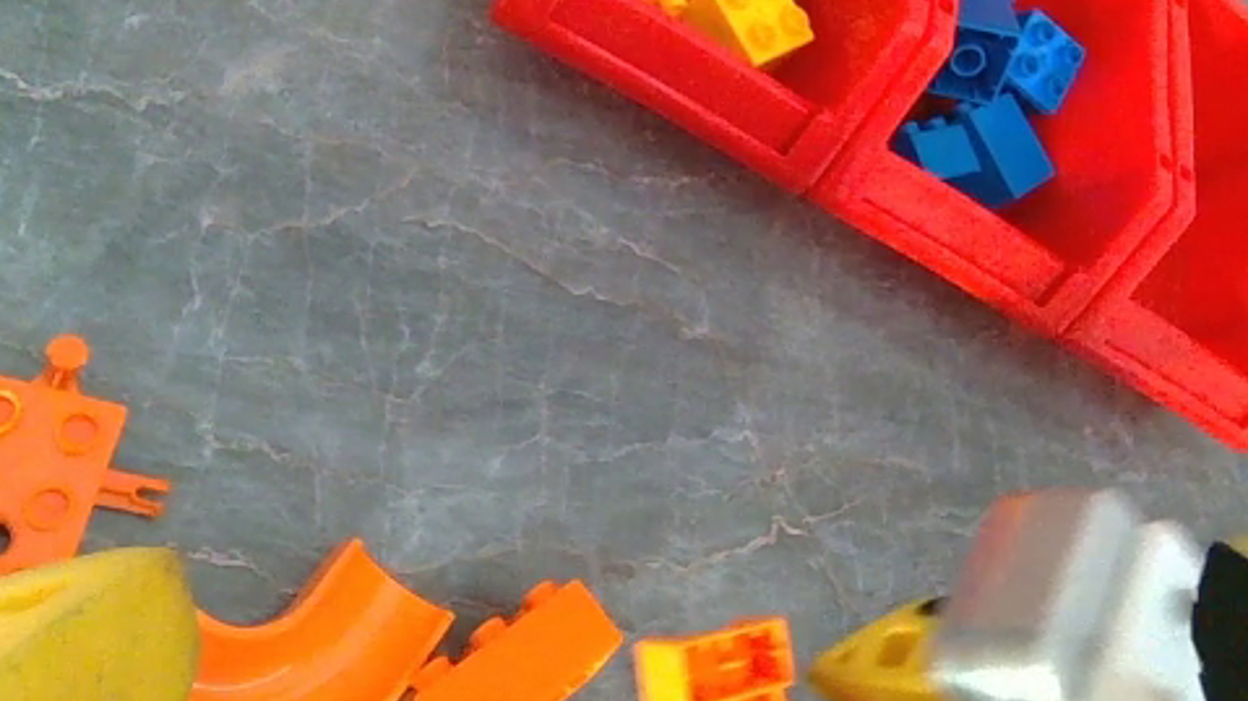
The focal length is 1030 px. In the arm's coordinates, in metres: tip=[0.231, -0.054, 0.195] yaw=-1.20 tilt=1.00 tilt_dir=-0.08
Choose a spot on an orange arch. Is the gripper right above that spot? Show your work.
Orange arch: at (290, 689)
Where the gripper would land: (271, 632)
Offset right in the image ≈ 0.006 m
Offset up in the image ≈ -0.012 m
Image right, in the arm's axes = (cos(yaw), sin(yaw)) = (cos(-1.20), sin(-1.20)) = (0.362, -0.932)
Image up, in the arm's axes = (-sin(yaw), cos(yaw)) = (0.932, 0.362)
Move = offset right × image right + offset up × image up = 0.006 × (0.362, -0.932) + (-0.012) × (0.932, 0.362) = (-0.009, -0.010) m
Goal = tip + move = (0.231, -0.054) + (-0.009, -0.010) = (0.222, -0.064) m
Length of the move = √((-0.009)² + (-0.010)²) = 0.013 m
Lined up (within 0.02 m)? 0.013 < 0.02, so yes
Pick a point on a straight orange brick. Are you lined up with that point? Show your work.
Straight orange brick: at (522, 668)
Where the gripper would land: (271, 632)
Offset right in the image ≈ 0.056 m
Offset up in the image ≈ -0.008 m
Image right, in the arm's axes = (cos(yaw), sin(yaw)) = (cos(-1.20), sin(-1.20)) = (0.362, -0.932)
Image up, in the arm's axes = (-sin(yaw), cos(yaw)) = (0.932, 0.362)
Move = offset right × image right + offset up × image up = 0.056 × (0.362, -0.932) + (-0.008) × (0.932, 0.362) = (0.013, -0.055) m
Goal = tip + move = (0.231, -0.054) + (0.013, -0.055) = (0.244, -0.109) m
Length of the move = √(0.013² + (-0.055)²) = 0.057 m
Lined up (within 0.02 m)? 0.057 ≥ 0.02, so no
